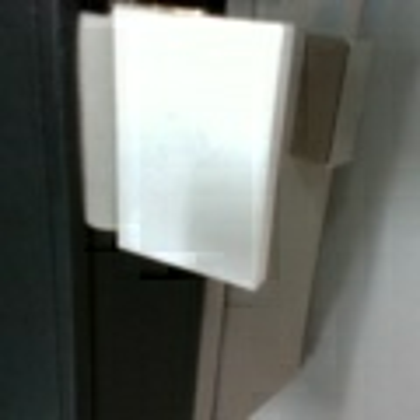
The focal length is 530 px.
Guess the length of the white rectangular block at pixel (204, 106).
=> Somewhere around 4.2 cm.
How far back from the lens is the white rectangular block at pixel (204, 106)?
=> Looks like 8.6 cm.
